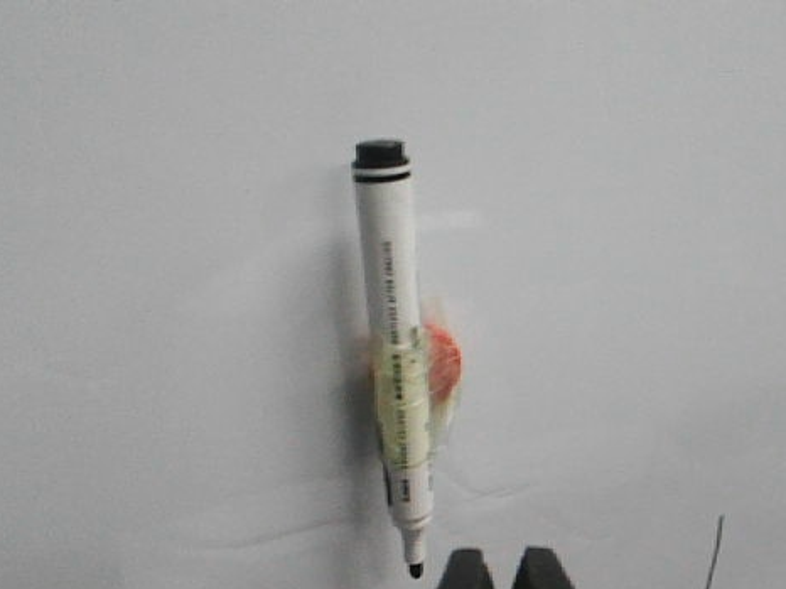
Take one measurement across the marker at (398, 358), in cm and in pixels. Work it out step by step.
Physical span: about 1.5 cm
Edges: (374, 361), (427, 356)
Span in pixels = sqrt((427 - 374)^2 + (361 - 356)^2) = 53 px
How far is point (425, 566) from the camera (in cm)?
29.0
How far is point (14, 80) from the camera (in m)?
0.192
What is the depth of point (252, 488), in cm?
25.2
